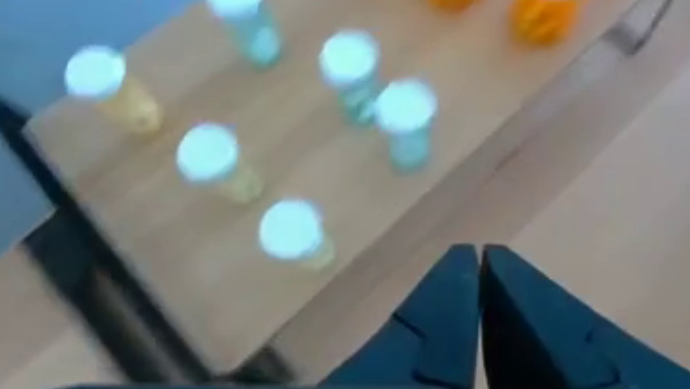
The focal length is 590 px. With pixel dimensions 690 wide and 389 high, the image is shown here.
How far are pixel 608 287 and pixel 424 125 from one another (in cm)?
24.3

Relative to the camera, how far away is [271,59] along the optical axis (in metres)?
0.346

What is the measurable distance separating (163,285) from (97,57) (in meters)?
0.117

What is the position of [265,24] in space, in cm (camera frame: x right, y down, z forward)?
(-4.2, -9.2, 32.6)

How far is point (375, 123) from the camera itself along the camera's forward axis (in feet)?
1.081

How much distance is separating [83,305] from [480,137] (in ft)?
1.019

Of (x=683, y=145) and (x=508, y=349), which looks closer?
(x=508, y=349)

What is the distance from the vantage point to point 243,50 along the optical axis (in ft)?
1.111

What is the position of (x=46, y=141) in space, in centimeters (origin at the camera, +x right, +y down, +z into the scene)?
(-16.3, -3.0, 34.8)

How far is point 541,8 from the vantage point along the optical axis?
1.001ft

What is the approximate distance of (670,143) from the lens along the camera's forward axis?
45.3cm

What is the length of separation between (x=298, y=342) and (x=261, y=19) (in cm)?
23.4

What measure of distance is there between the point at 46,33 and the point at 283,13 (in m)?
1.347

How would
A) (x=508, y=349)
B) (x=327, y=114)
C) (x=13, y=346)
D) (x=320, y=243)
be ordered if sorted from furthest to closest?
(x=13, y=346), (x=327, y=114), (x=320, y=243), (x=508, y=349)

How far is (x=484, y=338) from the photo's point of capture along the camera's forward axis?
9.1 cm

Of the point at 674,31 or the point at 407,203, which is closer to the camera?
the point at 407,203

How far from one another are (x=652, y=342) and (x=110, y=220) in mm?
368

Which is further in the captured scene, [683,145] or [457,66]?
[683,145]

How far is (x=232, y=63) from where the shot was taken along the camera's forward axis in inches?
13.77

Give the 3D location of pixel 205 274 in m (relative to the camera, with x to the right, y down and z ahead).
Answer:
(-0.069, 0.040, 0.311)

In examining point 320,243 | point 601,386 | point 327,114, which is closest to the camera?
point 601,386

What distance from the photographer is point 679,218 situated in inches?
17.07

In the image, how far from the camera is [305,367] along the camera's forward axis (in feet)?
1.423
